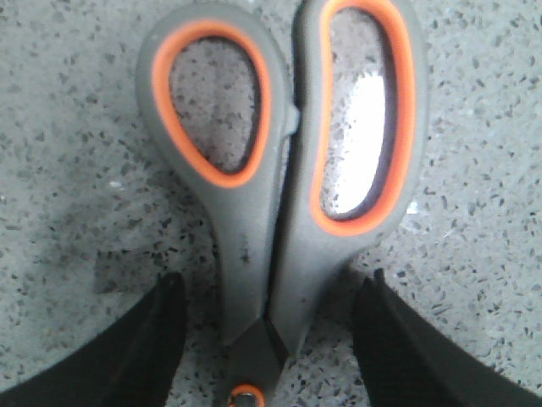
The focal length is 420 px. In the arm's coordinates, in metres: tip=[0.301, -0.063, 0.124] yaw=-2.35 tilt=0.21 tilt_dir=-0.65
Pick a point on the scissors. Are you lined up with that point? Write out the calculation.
Scissors: pixel (283, 249)
Where the gripper would land: (270, 305)
Gap right in the picture ≈ 0.003 m
Gap up in the picture ≈ 0.016 m
Picture right, in the arm's axes = (cos(yaw), sin(yaw)) = (cos(-2.35), sin(-2.35)) = (-0.703, -0.711)
Picture up, in the arm's axes = (-sin(yaw), cos(yaw)) = (0.711, -0.703)
Move = gap right · picture right + gap up · picture up = 0.003 · (-0.703, -0.711) + 0.016 · (0.711, -0.703) = (0.009, -0.013) m
Goal = tip + move = (0.301, -0.063) + (0.009, -0.013) = (0.310, -0.076) m
Length of the move = √(0.009² + (-0.013)²) = 0.016 m
Lined up (within 0.02 m)? 0.016 < 0.02, so yes
